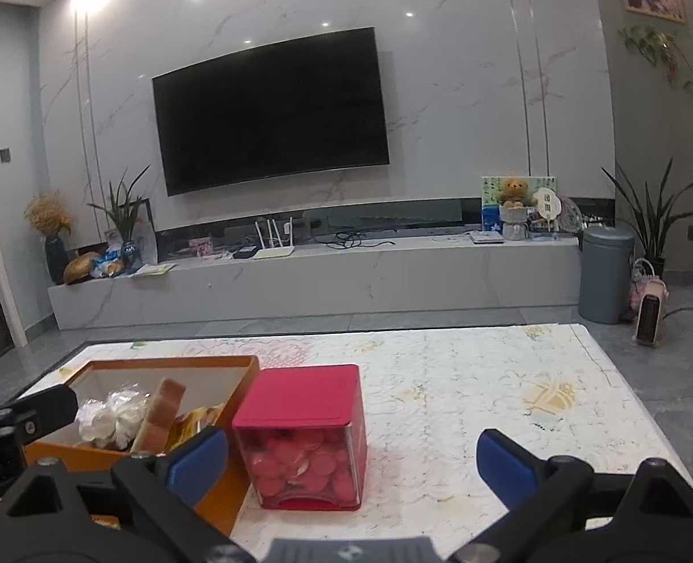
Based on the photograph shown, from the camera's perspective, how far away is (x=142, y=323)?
2.28 metres

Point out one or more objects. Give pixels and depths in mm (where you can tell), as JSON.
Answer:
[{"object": "orange box", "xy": [223, 495], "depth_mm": 381}, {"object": "table", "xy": [475, 380], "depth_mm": 616}, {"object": "red-lidded clear box", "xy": [303, 438]}]

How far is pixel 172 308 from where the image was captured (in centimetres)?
220.9

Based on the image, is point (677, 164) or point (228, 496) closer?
point (228, 496)

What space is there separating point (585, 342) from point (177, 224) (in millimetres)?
2196

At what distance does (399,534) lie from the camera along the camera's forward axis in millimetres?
359

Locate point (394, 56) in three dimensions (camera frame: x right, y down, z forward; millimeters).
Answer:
(224, -1103, 1871)

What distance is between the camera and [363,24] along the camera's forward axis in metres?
1.85

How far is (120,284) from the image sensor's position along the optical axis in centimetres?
223.0

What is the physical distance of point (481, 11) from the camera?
5.680ft

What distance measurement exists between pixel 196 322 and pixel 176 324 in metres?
0.14

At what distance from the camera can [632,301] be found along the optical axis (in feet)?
5.24

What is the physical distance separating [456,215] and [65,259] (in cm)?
243.1

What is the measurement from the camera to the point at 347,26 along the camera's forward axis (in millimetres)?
1857

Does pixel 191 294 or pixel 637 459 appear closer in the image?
pixel 637 459

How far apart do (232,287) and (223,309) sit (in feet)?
0.45

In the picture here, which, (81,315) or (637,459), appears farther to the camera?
(81,315)

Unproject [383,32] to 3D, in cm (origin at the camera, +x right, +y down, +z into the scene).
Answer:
(17.2, -123.1, 184.2)
